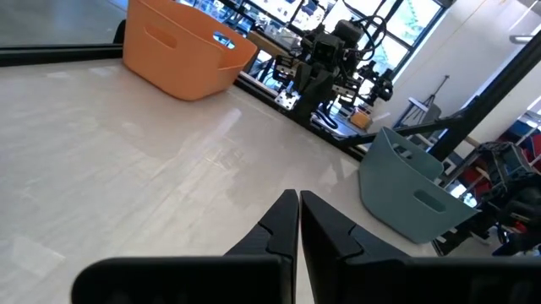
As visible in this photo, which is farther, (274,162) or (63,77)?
(274,162)

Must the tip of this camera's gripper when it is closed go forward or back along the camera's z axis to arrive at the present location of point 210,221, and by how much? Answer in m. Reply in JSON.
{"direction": "forward", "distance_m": 0.207}

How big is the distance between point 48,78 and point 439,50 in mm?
4359

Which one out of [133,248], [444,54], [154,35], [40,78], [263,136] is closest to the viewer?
[133,248]

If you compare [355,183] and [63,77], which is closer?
[63,77]

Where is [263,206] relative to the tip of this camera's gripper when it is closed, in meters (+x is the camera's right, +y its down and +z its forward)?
(-0.024, 0.055, 0.282)

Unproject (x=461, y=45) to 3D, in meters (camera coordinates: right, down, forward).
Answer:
(2.485, -1.449, 3.572)

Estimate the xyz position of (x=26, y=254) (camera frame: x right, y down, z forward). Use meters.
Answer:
(-0.180, 0.073, 0.198)

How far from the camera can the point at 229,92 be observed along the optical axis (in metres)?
0.717

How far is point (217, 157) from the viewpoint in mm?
431

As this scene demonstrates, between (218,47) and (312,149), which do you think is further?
(312,149)

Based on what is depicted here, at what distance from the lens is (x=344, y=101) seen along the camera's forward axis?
23.24 inches

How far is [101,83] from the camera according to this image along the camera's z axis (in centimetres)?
43.2

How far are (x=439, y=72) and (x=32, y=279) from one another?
446.8 centimetres

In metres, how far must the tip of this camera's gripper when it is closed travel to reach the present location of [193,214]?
0.231

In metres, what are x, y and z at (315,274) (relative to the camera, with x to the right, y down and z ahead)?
(0.013, 0.036, 0.082)

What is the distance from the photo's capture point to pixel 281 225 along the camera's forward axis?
0.074 metres

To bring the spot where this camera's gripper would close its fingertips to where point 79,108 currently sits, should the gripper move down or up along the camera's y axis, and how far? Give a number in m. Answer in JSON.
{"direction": "up", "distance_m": 0.080}

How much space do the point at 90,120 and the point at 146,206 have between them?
15.4 centimetres

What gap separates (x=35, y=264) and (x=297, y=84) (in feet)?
1.682

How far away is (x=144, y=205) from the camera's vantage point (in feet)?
0.937

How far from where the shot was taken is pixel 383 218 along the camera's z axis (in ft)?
1.730

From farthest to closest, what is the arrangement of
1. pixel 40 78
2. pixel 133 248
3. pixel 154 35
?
pixel 154 35, pixel 40 78, pixel 133 248

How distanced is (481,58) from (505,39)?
0.314 meters

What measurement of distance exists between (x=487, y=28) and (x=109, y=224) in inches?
182.13

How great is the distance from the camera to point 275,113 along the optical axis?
76.8 cm

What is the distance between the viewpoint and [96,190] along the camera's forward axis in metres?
0.271
